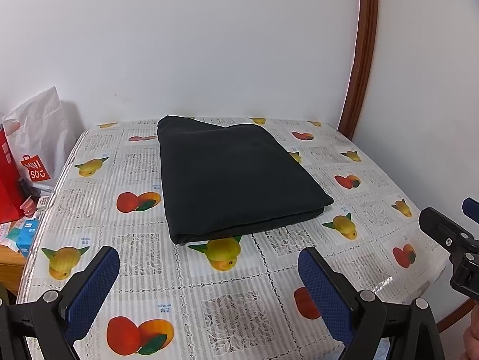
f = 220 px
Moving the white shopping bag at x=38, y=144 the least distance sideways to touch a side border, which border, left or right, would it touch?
Left

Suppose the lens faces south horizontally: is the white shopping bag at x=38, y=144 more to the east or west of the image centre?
East

